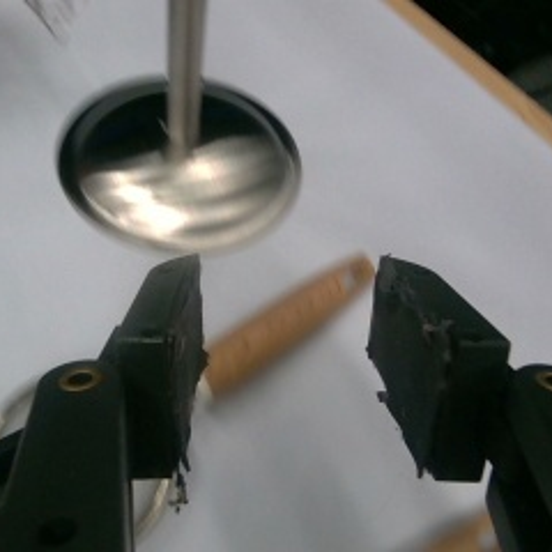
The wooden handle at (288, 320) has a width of 2.1cm.
